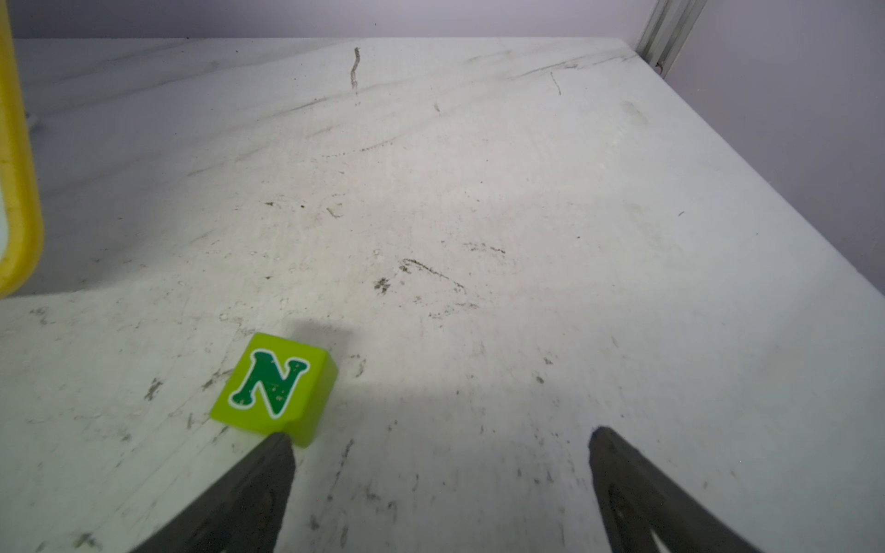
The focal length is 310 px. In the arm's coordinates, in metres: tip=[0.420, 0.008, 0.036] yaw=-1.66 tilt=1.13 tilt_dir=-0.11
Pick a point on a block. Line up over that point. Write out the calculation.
Block: at (274, 394)
Where the gripper would land: (436, 460)
Error right in the image ≈ -0.054 m
Error up in the image ≈ 0.014 m
Image right, in the arm's axes = (cos(yaw), sin(yaw)) = (cos(-1.66), sin(-1.66)) = (-0.089, -0.996)
Image up, in the arm's axes = (-sin(yaw), cos(yaw)) = (0.996, -0.089)
Move = error right × image right + error up × image up = -0.054 × (-0.089, -0.996) + 0.014 × (0.996, -0.089) = (0.019, 0.053) m
New position = tip + move = (0.420, 0.008) + (0.019, 0.053) = (0.439, 0.061) m
Distance to move = √(0.019² + 0.053²) = 0.056 m
Lined up to begin with (within 0.02 m)? 0.056 ≥ 0.02, so no
